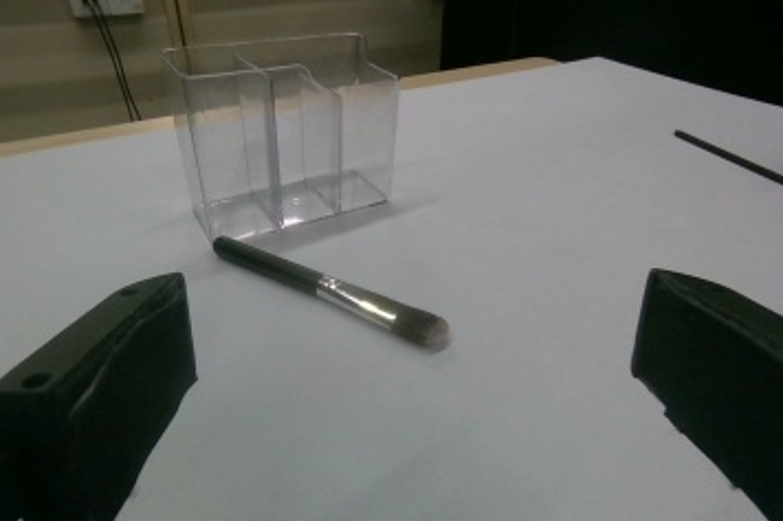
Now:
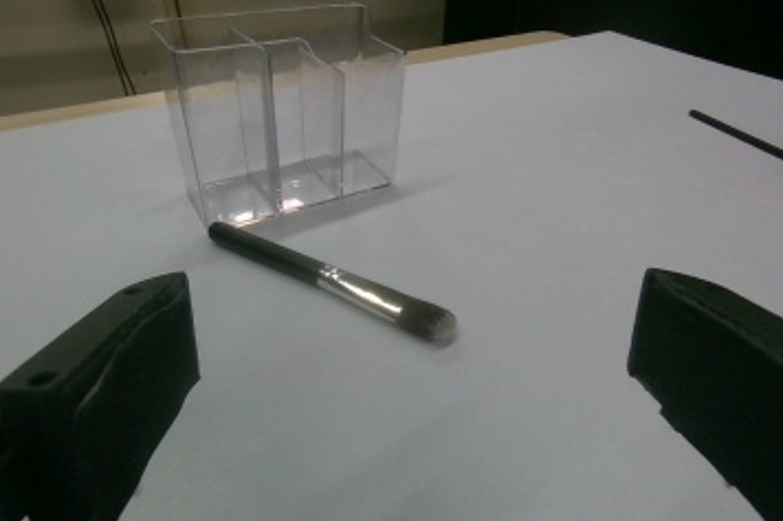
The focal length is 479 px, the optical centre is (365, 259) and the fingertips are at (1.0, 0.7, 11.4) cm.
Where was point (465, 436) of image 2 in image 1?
[458, 434]
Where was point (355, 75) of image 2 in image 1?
[352, 100]
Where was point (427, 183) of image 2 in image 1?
[423, 200]
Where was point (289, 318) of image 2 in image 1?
[289, 326]
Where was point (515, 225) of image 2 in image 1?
[507, 239]
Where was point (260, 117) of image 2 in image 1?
[263, 139]
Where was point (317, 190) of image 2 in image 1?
[317, 207]
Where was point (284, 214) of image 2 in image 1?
[285, 229]
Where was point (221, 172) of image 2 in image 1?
[225, 190]
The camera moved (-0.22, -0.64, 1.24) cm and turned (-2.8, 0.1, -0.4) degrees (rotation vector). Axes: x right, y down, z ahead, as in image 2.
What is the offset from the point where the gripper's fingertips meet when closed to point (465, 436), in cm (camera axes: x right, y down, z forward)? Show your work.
Match in image 1: (458, 434)
Lens distortion: small
Corrected for the turn = (458, 434) rotated by (2.8, -0.1, 0.4) degrees = (454, 408)
Shift in y = 408 - 436 = -28 px
Pixels from centre = 408 - 259 = 149 px
Depth = (focal length * move down - pixels from centre * move ahead) / shift = (479 * (-0.64) - 149 * 1.24) / (-28) = (-306.56 - 184.76) / (-28) = -491.32 / (-28) = 17.5 cm
Right of the camera = (x - centre x) * depth / focal length = (465 - 365) * 17.5 / 479 = 3.7 cm
Down from the camera = (y - centre y) * depth / focal length = (436 - 259) * 17.5 / 479 = 6.5 cm
From the fingertips = (right, down, depth) - fingertips = (3.7, 6.5, 17.5) - (1.0, 0.7, 11.4) = (2.7, 5.8, 6.1) cm
Between the fingers? no
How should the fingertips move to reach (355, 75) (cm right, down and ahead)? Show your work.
Match in image 1: (352, 100)
Lens distortion: small
Corrected for the turn = (352, 100) rotated by (2.8, -0.1, 0.4) degrees = (352, 73)
Shift in x = 352 - 355 = -3 px, too small to triangulate
Depth ~ 25.8 cm
Right of the camera = (x - centre x) * depth / focal length = (355 - 365) * 25.8 / 479 = -0.5 cm
Down from the camera = (y - centre y) * depth / focal length = (75 - 259) * 25.8 / 479 = -9.9 cm
From the fingertips = (right, down, depth) - fingertips = (-0.5, -9.9, 25.8) - (1.0, 0.7, 11.4) = (-1.5, -10.6, 14.4) cm
Between the fingers? no
